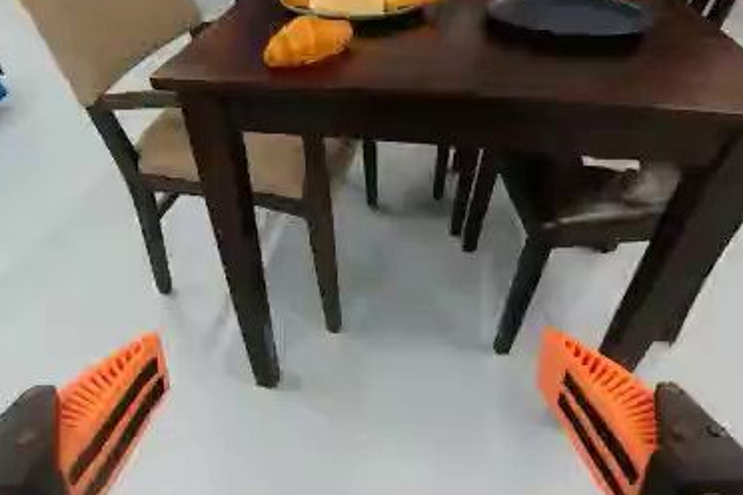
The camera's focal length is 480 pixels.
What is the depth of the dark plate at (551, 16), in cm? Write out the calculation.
Actual size ≈ 23.4 cm
Edges: (488, 7), (646, 30)
Size in pixels = √((646 − 488)² + (30 − 7)²) = 160 px
Distance = focal length × actual size / size in pixels = 480 × 23.4 / 160 = 70.2 cm
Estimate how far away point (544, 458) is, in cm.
92.9
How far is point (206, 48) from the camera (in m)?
0.66
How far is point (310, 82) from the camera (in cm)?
57.2
